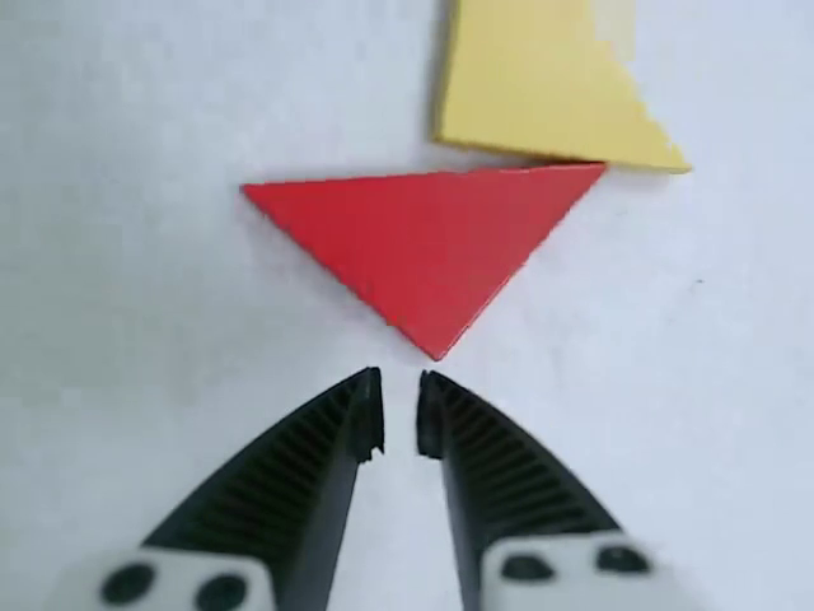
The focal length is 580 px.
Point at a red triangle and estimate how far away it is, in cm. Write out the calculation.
Pixel: (425, 245)
Opposite edges: (423, 174), (435, 358)
Size in the image = √((435 − 423)² + (358 − 174)²) = 184 px
Physical size ≈ 4.8 cm
Distance = focal length × physical size ÷ size in the image = 580 × 4.8 ÷ 184 = 15.1 cm
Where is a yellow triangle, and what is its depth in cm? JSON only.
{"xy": [536, 88], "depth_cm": 15.0}
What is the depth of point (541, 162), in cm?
15.7
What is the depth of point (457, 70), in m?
0.147
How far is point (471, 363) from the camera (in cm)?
16.2
